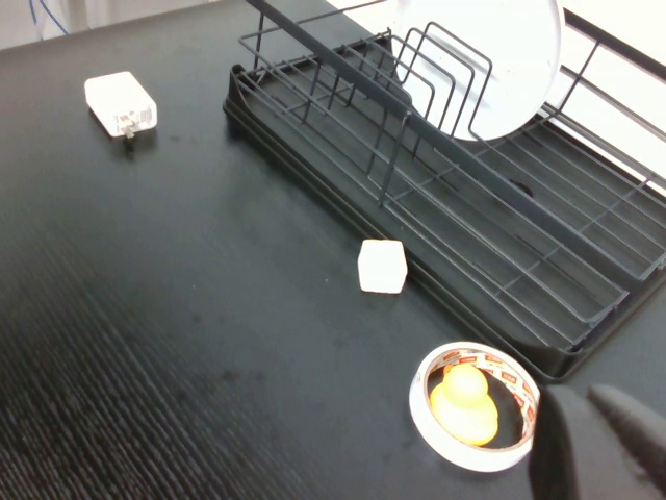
Question: What distance separates the spot at column 229, row 328 from the camera? (in centimeters) Answer in a sentence.
Answer: The spot at column 229, row 328 sits about 48.3 cm away.

Question: quick q: the spot at column 39, row 433 under 60 cm from the cam?
Answer: Yes

Question: Please report the distance between the lens and the spot at column 419, row 30. (in centimeters) Tell me briefly.
Answer: Roughly 67.2 cm.

Question: Tell me: the spot at column 548, row 397 or the spot at column 392, row 279, which is nearer the camera? Answer in a sentence.
Answer: The spot at column 548, row 397 is in front.

